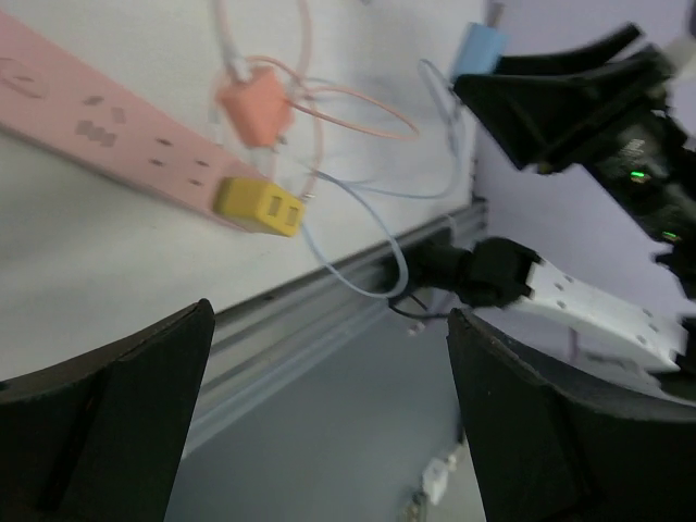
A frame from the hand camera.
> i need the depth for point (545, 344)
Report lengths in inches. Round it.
33 inches.
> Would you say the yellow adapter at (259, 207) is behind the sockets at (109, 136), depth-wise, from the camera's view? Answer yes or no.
Yes.
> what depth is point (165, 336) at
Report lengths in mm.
111 millimeters.
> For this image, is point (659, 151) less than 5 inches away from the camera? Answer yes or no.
No.
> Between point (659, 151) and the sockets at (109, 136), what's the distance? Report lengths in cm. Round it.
34 centimeters.
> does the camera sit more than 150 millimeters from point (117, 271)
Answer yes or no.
Yes.
